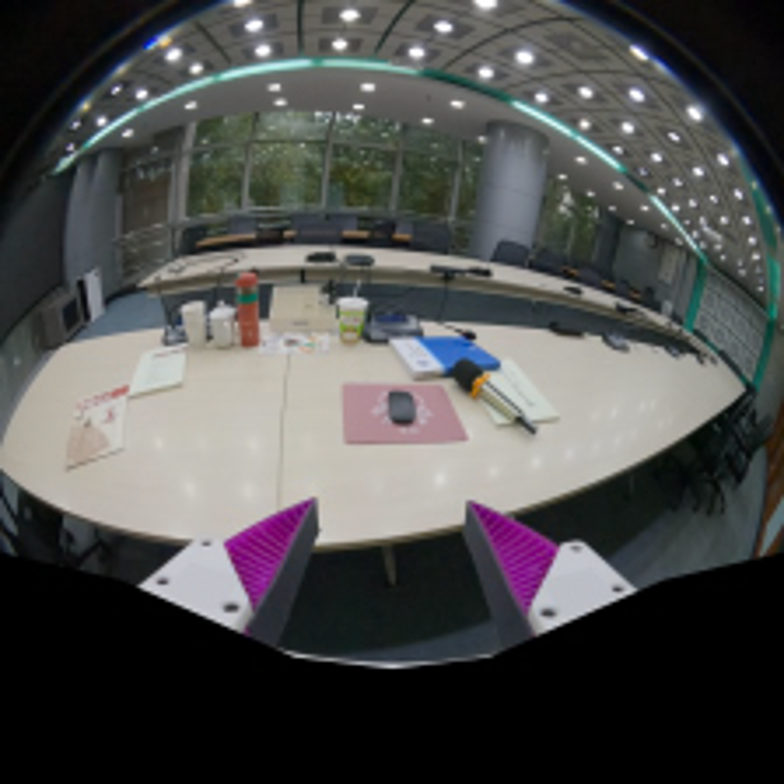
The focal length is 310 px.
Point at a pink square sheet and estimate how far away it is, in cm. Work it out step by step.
Position in the image: (365, 421)
Opposite edges: (344, 414), (456, 414)
Apparent span = 456 - 344 = 112 px
Actual span ~ 25.6 cm
Depth = focal length * actual span / apparent span = 310 * 25.6 / 112 = 70.9 cm
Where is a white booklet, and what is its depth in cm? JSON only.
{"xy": [159, 369], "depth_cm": 68.3}
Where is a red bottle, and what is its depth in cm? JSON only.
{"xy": [246, 285], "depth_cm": 75.3}
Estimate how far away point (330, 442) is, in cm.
58.2
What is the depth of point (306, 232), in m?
2.614
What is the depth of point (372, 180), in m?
4.592
